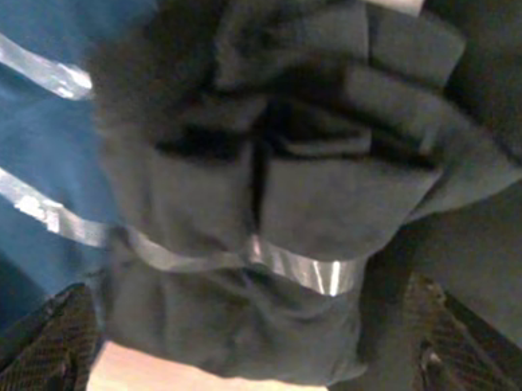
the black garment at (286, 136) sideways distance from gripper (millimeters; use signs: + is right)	+17
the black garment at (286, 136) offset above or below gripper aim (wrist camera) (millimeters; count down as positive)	-17
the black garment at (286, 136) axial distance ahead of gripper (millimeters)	56
